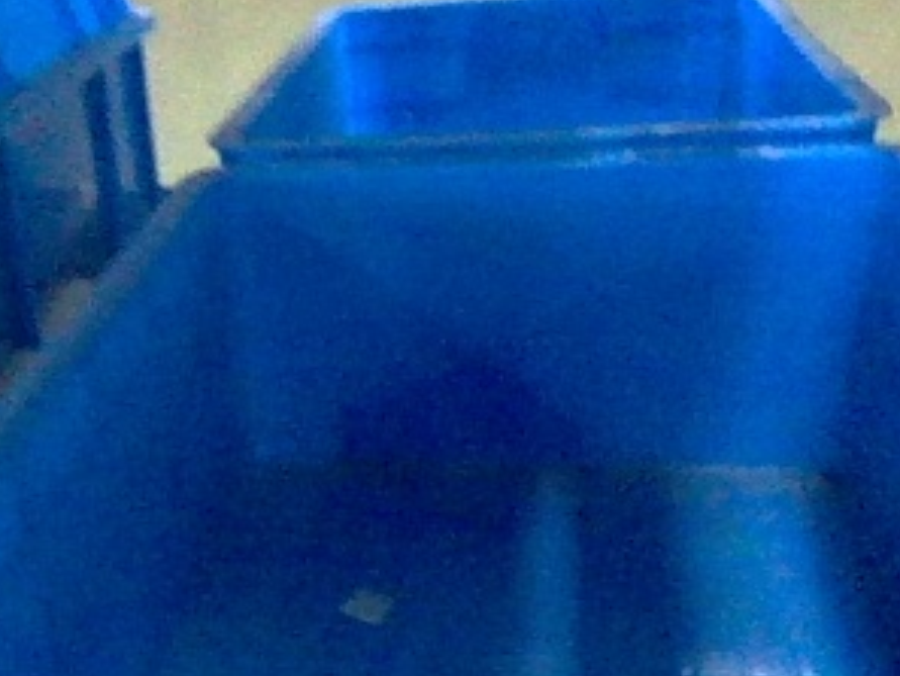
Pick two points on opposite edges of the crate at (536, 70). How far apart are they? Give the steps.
Physical span ≈ 32.6 cm
Opposite edges: (262, 82), (834, 58)
Span in the image = √((834 - 262)² + (82 - 58)²) = 573 px
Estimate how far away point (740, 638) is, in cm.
49.6
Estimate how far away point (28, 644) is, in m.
0.36
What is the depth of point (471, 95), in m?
0.96
